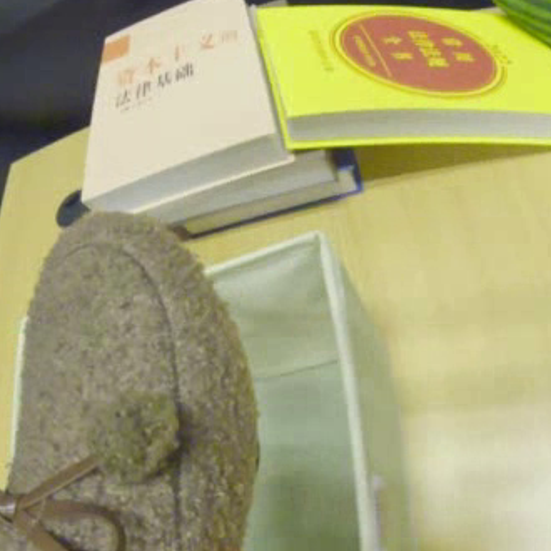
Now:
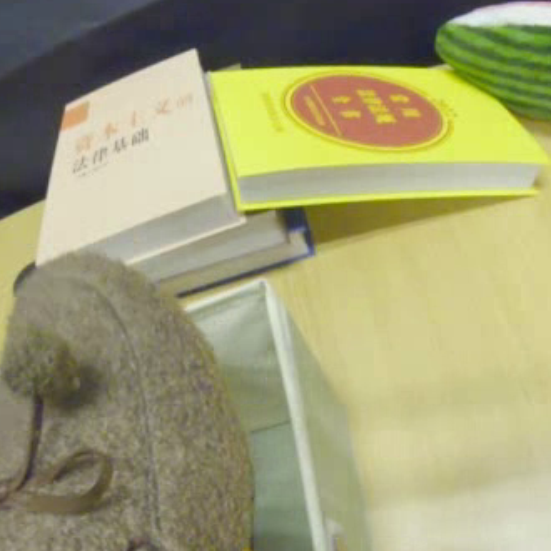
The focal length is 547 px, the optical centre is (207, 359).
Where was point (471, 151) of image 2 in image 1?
[524, 100]
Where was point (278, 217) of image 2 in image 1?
[327, 156]
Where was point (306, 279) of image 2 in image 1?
[354, 216]
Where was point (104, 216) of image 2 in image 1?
[150, 151]
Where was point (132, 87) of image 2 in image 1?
[174, 22]
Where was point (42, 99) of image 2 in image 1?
[81, 31]
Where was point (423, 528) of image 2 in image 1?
[457, 473]
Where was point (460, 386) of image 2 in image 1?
[502, 335]
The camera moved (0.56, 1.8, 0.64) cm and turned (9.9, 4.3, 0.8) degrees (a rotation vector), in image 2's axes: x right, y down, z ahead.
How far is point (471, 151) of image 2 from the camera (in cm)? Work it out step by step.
Match in image 1: (524, 100)
Lens distortion: too large to triangulate
Depth ≈ 38.0 cm
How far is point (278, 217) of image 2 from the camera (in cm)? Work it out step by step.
Match in image 1: (327, 156)
Lens distortion: too large to triangulate
Depth ≈ 41.6 cm
